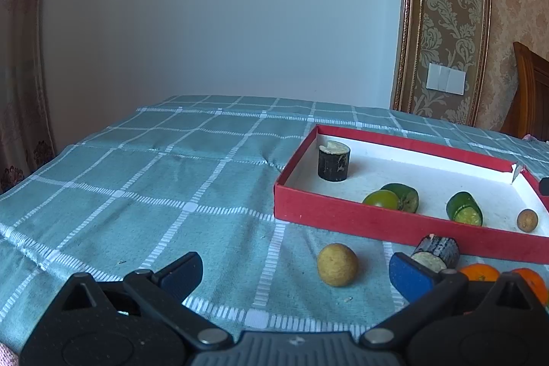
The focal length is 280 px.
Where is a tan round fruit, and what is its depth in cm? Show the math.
Pixel: (337, 264)
Endpoints: (317, 265), (359, 265)
Apparent size = 359 − 317 = 42 px
Real size ≈ 2.7 cm
Depth = focal length × real size / apparent size = 280 × 2.7 / 42 = 18.0 cm
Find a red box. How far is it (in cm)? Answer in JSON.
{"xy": [381, 224], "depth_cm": 21.7}
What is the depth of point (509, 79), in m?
0.932
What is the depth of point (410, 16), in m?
0.714
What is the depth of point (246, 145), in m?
0.394
